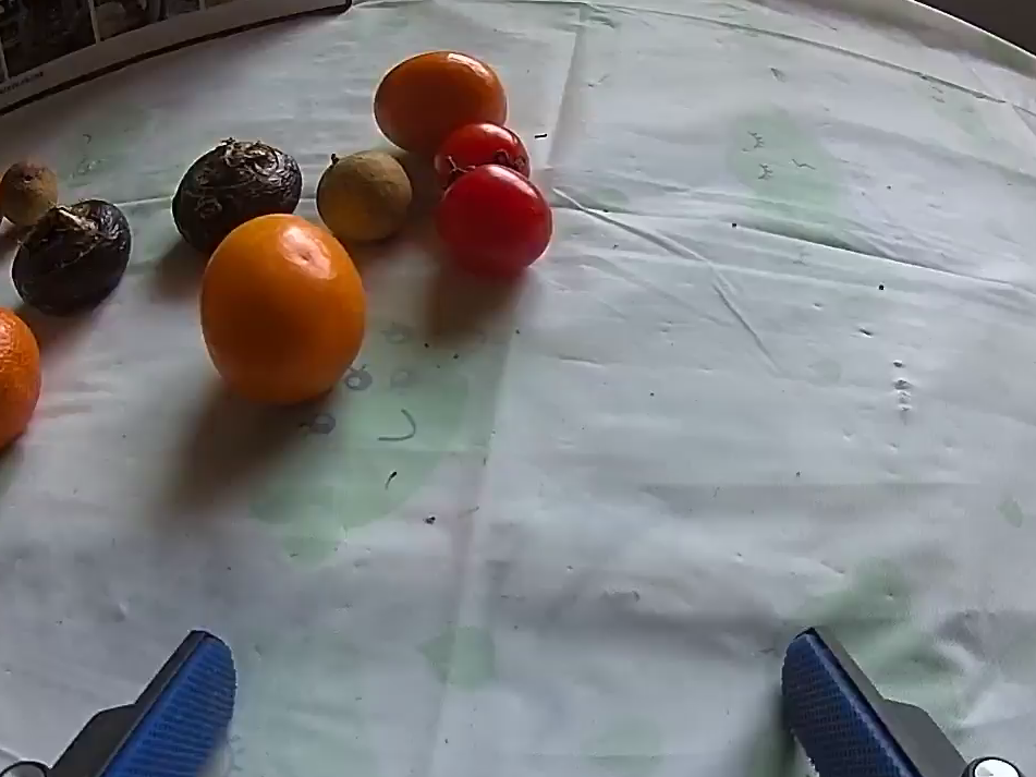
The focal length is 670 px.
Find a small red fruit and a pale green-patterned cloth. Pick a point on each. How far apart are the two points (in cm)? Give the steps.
Small red fruit: at (495, 220), depth: about 15.4 cm
Pale green-patterned cloth: at (839, 348), depth: about 15.3 cm
Difference across the image: about 9.1 cm
Depth difference = 15.4 - 15.3 = 0.1 cm
Straight-line distance = sqrt(difference across the image^2 + depth difference^2) = sqrt(9.1^2 + 0.1^2) = 9.1 cm
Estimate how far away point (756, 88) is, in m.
0.236
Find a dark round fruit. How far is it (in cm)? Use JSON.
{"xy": [71, 259], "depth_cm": 15.6}
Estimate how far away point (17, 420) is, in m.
0.134
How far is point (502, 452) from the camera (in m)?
0.137
